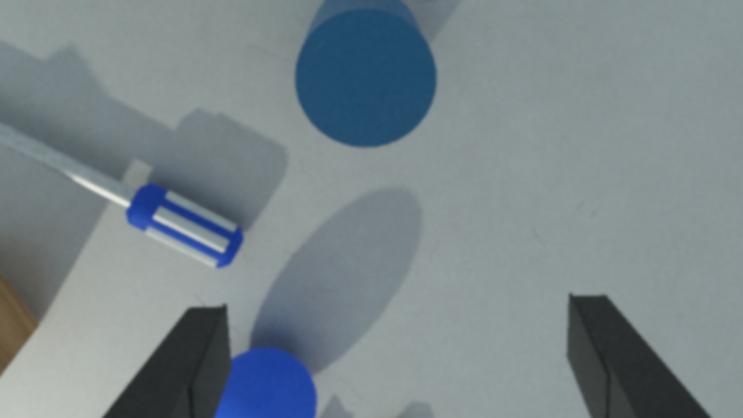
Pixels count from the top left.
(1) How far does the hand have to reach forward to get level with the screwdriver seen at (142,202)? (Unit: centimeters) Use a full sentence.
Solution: The along-axis distance from the fingertips to the screwdriver seen at (142,202) works out to 15.0 centimeters.
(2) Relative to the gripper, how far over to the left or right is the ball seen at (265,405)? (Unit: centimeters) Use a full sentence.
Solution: The left-right offset of the ball seen at (265,405) with respect to the end effector is 4.8 centimeters to the left.
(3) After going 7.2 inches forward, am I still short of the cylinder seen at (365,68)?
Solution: nope
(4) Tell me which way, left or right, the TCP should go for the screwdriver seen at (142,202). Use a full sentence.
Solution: With respect to the fingers, the screwdriver seen at (142,202) is located on the left.
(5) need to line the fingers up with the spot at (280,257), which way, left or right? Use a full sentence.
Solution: Relative to the gripper, the spot at (280,257) is on the left.
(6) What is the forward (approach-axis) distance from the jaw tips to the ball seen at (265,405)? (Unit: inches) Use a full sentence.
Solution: Moving straight along its axis, the tool tip reaches the level of the ball seen at (265,405) after 5.1 inches.
